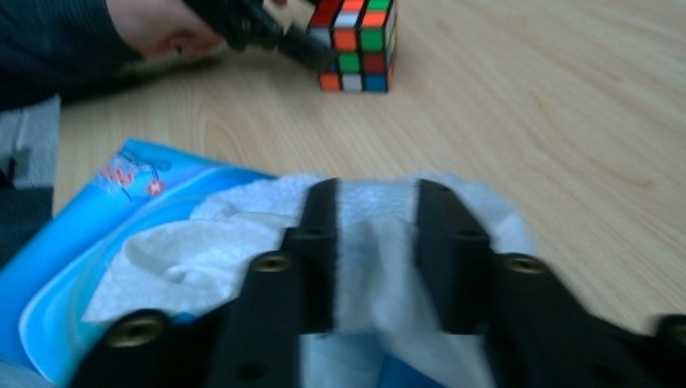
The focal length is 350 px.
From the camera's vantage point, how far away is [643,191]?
0.20 meters

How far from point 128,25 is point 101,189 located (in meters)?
0.17

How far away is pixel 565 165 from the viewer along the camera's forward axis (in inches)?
8.57

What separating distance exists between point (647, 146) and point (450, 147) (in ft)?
0.39

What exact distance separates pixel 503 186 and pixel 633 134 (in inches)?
3.72

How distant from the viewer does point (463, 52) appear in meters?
0.29

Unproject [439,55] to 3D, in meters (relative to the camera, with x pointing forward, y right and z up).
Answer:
(0.295, 0.082, 0.116)

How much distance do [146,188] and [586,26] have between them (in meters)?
0.35

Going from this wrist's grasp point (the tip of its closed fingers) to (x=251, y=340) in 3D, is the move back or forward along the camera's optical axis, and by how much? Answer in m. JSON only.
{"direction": "back", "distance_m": 0.061}

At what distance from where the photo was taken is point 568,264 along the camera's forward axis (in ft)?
0.60

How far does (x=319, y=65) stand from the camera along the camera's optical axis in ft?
0.84

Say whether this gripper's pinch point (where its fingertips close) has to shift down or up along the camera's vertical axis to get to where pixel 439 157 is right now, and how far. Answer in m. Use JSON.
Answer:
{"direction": "up", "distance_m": 0.031}

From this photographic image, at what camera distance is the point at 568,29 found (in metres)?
0.29

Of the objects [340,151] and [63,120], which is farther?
[63,120]

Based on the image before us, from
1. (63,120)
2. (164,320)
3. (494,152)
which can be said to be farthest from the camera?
(63,120)

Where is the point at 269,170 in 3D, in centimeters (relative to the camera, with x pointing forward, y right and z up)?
(24.7, -5.1, 1.6)

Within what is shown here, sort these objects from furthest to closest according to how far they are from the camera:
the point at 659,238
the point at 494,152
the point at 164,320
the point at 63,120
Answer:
the point at 63,120 > the point at 494,152 > the point at 659,238 > the point at 164,320

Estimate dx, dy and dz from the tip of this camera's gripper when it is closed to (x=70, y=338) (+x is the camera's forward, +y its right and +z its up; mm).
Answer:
(11, -105, -45)

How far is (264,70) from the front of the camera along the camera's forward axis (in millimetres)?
316

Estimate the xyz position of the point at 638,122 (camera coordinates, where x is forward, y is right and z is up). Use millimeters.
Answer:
(229, 194, 47)

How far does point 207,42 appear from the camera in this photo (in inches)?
11.40

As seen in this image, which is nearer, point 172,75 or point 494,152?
point 494,152

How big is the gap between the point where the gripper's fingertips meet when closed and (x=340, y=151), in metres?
0.14

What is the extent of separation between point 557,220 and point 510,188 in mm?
31

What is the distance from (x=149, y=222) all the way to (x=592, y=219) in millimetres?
231

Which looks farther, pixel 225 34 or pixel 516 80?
pixel 516 80

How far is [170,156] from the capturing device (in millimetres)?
180
